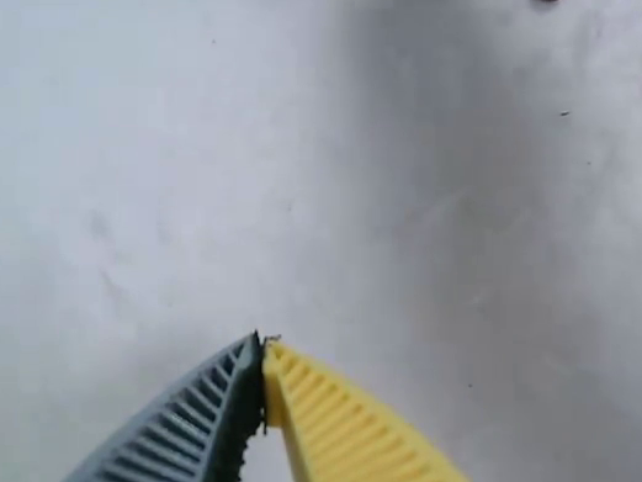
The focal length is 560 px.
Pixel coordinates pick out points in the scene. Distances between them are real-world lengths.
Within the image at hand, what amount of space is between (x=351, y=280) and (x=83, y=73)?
0.434 ft

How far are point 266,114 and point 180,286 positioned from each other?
0.066 meters

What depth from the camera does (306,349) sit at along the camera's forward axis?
15.8 centimetres

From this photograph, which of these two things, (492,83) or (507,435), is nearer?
(507,435)

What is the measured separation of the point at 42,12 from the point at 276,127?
0.387ft

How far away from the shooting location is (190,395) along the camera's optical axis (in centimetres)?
10.7

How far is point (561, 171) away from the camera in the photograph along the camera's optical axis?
169 millimetres

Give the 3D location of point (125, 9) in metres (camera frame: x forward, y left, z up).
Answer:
(0.219, 0.078, 0.092)

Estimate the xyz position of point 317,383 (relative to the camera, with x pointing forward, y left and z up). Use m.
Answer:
(0.113, 0.001, -0.029)

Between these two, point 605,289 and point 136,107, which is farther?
point 136,107

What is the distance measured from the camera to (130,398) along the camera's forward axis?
158mm

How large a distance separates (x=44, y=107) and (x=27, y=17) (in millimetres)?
49

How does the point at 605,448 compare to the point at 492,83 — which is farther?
the point at 492,83

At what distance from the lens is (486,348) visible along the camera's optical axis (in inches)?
6.00

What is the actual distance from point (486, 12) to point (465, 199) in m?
0.070

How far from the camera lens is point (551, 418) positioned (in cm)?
14.4

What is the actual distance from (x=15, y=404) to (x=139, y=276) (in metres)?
0.051

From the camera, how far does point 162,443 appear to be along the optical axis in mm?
94

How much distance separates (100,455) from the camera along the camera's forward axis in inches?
3.54

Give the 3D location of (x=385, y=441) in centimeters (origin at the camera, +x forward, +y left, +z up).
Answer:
(9.6, -1.1, -3.5)

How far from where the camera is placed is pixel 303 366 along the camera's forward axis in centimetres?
11.9
